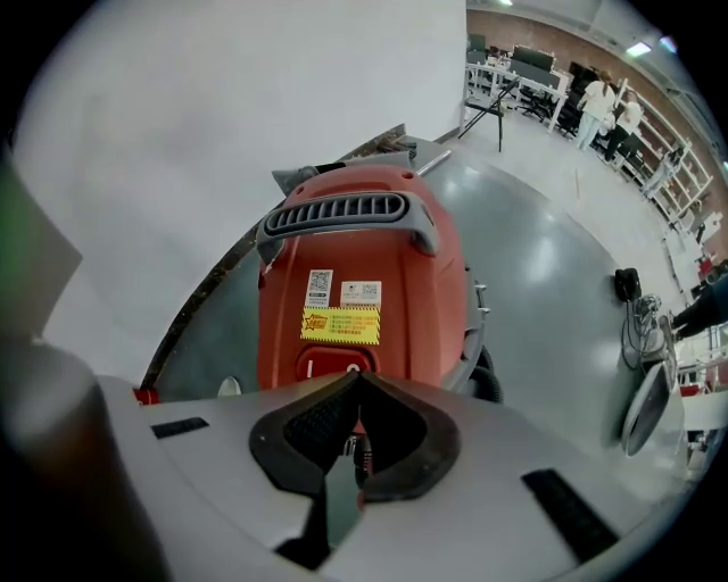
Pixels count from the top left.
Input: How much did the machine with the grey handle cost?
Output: I can't tell its price from the photo.
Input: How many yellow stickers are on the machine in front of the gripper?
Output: One
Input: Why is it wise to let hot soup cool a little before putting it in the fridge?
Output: Very hot soup can warm up the fridge and the other food inside it.
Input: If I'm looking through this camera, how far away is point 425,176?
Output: Estimated at 749 mm.
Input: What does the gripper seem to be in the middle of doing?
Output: Reaching toward a machine's switch
